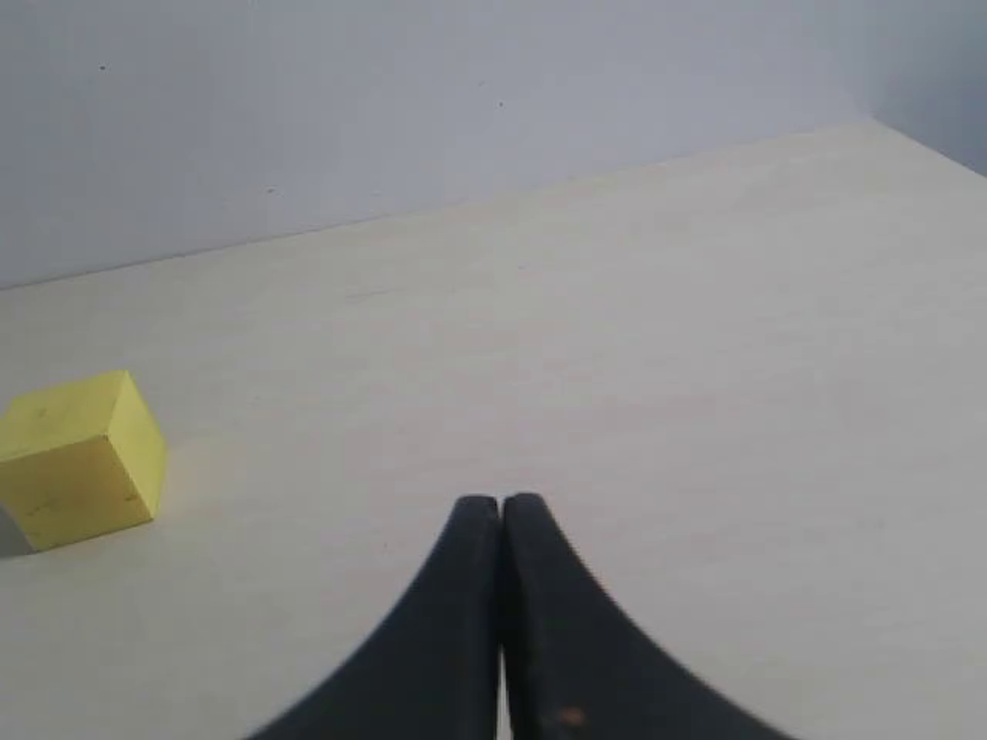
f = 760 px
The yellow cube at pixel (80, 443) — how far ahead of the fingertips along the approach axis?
approximately 22.9 centimetres

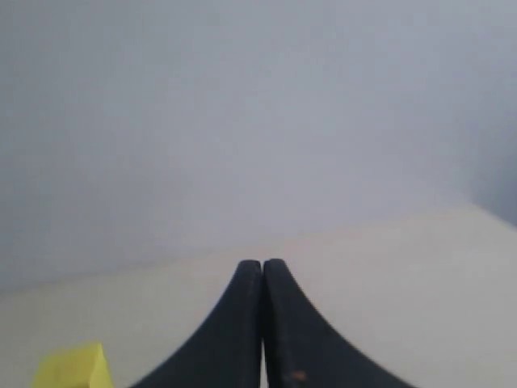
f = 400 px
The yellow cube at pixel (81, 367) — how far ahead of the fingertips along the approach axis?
approximately 20.9 centimetres

